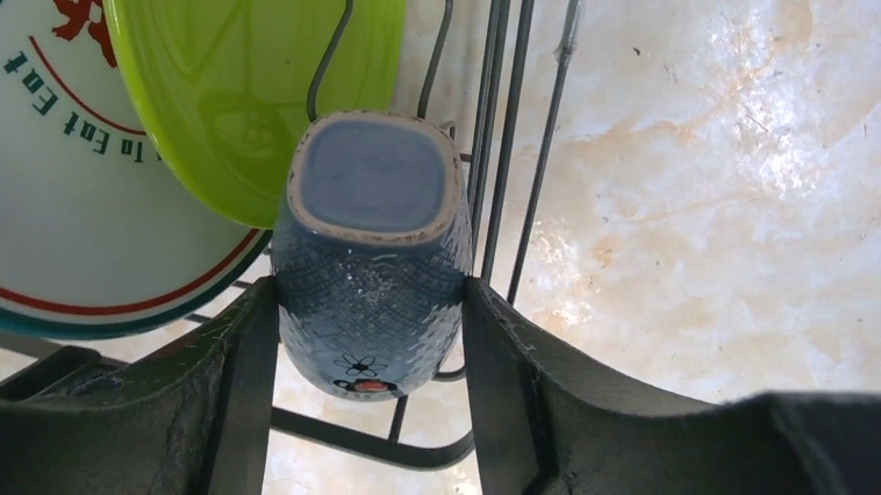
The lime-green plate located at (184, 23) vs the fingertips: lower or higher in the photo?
higher

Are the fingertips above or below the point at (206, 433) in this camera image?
above

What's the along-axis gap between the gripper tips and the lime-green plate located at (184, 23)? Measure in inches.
1.6 inches

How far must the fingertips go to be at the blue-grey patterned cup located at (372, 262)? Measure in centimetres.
3.1 centimetres

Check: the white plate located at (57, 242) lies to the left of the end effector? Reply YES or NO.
YES

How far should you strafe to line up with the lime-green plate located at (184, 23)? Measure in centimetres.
left 4.8 centimetres

